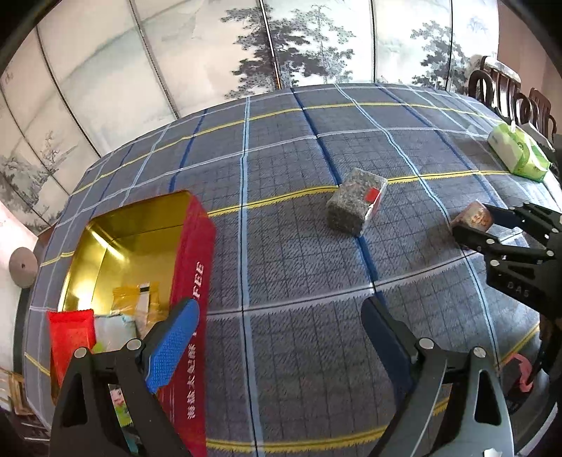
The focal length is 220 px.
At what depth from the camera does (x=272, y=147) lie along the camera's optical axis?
276 mm

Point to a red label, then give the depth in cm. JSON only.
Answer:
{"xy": [372, 195], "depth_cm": 16.9}

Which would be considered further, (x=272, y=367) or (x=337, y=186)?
(x=337, y=186)

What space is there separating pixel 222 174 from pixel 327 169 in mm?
129

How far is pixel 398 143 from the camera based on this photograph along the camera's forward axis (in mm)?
247

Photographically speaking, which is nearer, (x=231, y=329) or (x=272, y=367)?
(x=272, y=367)

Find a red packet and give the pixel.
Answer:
(71,334)

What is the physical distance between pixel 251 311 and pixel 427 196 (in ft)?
0.690

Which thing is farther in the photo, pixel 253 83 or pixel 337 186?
pixel 253 83

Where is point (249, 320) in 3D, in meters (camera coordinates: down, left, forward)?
(0.061, 0.023, 0.155)

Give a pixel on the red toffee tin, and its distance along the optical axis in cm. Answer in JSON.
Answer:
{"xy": [191, 246], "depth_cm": 15.5}

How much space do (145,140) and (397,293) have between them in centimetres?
57.0

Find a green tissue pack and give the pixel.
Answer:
[518,155]

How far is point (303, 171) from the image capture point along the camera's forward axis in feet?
0.778

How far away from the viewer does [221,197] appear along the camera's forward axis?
0.236m

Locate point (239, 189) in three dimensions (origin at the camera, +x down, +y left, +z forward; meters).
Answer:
(-0.056, 0.046, 0.238)

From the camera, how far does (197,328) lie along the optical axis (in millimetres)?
143

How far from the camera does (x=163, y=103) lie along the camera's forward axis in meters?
0.740

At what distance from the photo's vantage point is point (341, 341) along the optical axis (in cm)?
13.5

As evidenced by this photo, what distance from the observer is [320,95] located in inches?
14.50

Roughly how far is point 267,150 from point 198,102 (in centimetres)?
79.2
